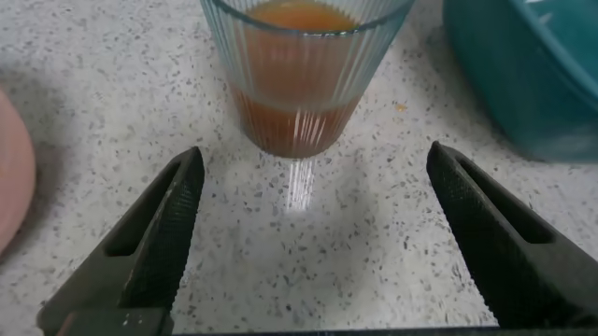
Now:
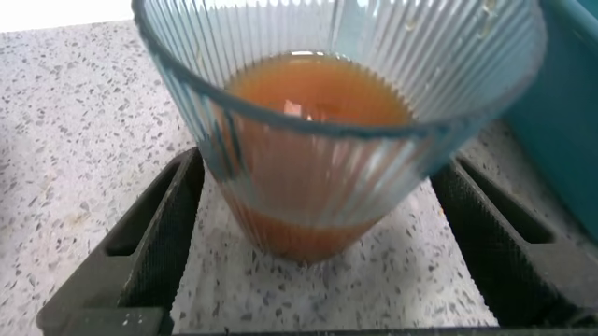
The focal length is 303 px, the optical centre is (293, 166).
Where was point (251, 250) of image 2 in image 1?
[258, 152]
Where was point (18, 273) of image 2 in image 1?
[92, 173]
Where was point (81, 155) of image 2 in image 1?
[119, 90]
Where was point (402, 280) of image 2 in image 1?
[368, 168]
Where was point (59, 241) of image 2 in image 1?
[116, 151]
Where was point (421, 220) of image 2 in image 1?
[384, 128]
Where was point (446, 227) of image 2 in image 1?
[402, 132]
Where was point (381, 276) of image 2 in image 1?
[353, 166]
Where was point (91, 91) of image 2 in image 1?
[116, 39]
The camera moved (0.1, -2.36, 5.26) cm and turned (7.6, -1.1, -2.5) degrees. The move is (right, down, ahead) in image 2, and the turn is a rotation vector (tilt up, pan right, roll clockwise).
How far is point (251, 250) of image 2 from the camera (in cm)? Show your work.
In image 1: (258, 152)
Lens distortion: small
With the camera's turn undone = (258, 152) rotated by (-7.6, 1.1, 2.5) degrees = (264, 191)
Parallax in y = 191 − 250 = -59 px
Pixels from centre = 191 − 166 = 25 px
Depth = (focal length × move down − pixels from centre × move ahead) ÷ parallax = (303 × (-2.36) − 25 × 5.26) ÷ (-59) = (-715.08 − 131.5) ÷ (-59) = -846.58 ÷ (-59) = 14.3 cm
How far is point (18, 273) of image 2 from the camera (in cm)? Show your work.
In image 1: (92, 173)
Lens distortion: small
With the camera's turn undone = (92, 173) rotated by (-7.6, 1.1, 2.5) degrees = (97, 205)
Parallax in x = 97 − 18 = 79 px
Pixels from centre = 97 − 293 = -196 px
Depth = (focal length × move right − pixels from centre × move ahead) ÷ parallax = (303 × 0.1 − (-196) × 5.26) ÷ 79 = (30.3 − (-1030.96)) ÷ 79 = 1061.26 ÷ 79 = 13.4 cm
